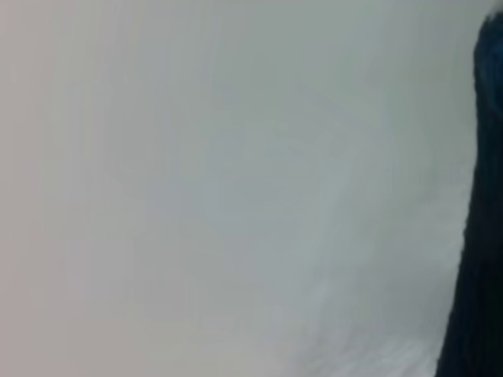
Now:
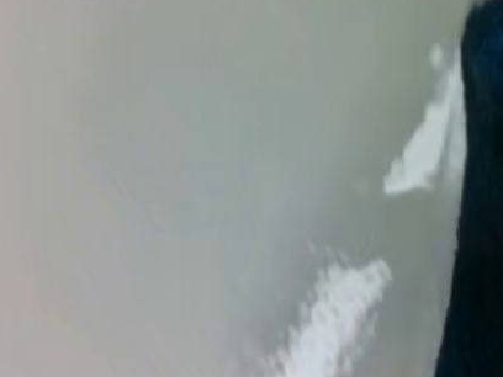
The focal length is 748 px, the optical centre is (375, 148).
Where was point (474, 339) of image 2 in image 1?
moved
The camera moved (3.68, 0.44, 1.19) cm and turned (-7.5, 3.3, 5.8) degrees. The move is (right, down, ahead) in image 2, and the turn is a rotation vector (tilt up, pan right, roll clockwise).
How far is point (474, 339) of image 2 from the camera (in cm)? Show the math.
Same point in image 1: it moved, so can't triangulate
Estimated depth ≈ 13.4 cm
